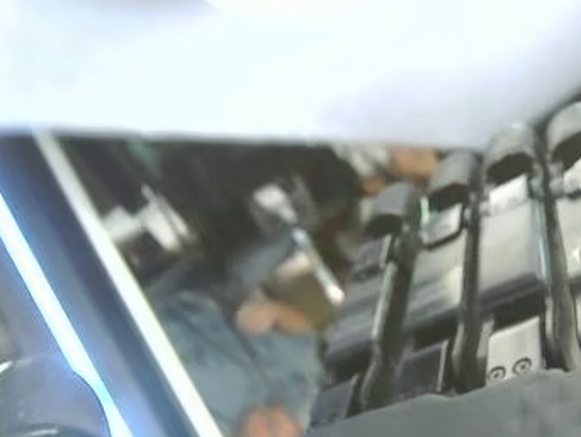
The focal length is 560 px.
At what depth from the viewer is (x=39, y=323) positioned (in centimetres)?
56.6

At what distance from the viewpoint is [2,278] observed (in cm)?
56.6

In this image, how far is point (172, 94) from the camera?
1.194 feet

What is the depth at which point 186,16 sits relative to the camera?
1.013 ft
